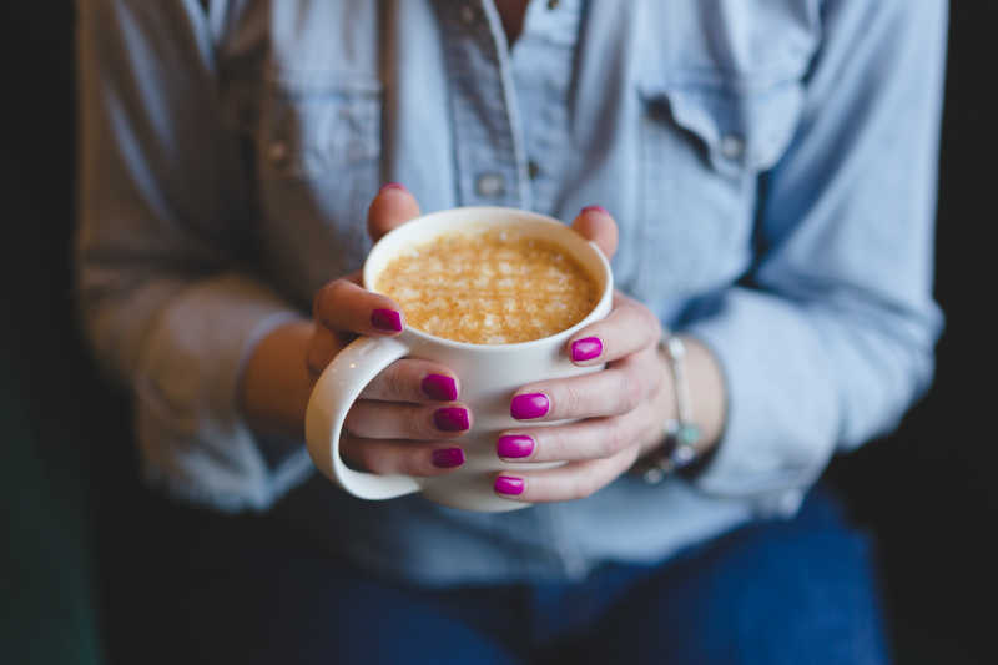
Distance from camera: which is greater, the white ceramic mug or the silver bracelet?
the silver bracelet

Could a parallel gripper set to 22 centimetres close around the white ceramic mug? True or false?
true

